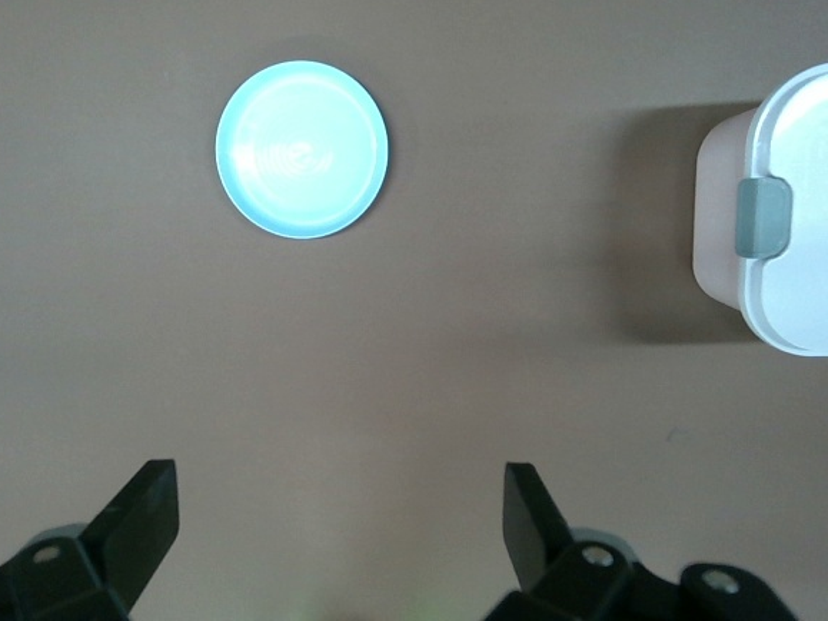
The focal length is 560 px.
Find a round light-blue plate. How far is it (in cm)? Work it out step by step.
Location: (301, 148)
Endpoints: (302, 60), (302, 238)
Apparent size = 238 - 60 = 178 px
Physical size ≈ 18.5 cm
Distance = focal length · physical size / apparent size = 560 · 18.5 / 178 = 58.2 cm
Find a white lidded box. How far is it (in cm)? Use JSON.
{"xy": [787, 205], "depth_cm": 44.1}
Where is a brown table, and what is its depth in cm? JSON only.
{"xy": [85, 364], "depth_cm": 65.5}
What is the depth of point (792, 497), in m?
0.643
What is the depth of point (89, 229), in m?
0.629
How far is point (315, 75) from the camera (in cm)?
58.0
